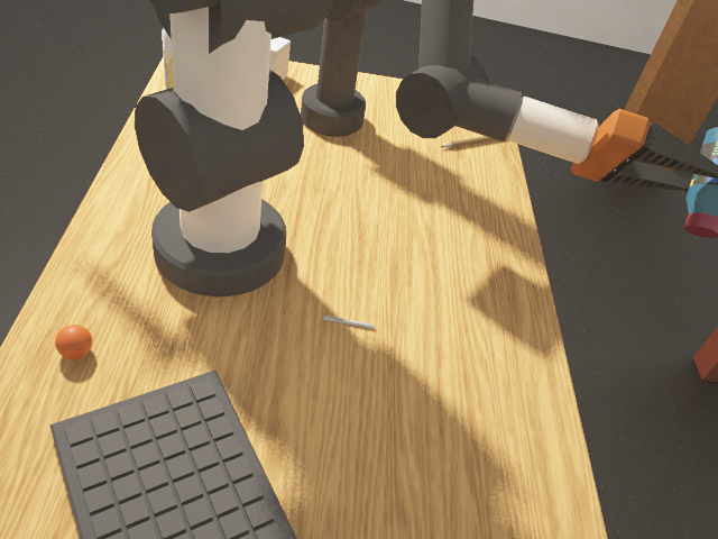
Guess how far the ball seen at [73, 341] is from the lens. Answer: 53.4 cm.
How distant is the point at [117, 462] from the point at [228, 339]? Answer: 14.9 cm.
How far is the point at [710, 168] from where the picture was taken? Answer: 58.1 cm.
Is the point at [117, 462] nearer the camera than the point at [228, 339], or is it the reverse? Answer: The point at [117, 462].
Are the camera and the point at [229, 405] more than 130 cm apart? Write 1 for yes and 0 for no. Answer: 0
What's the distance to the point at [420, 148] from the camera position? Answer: 85.7 cm.
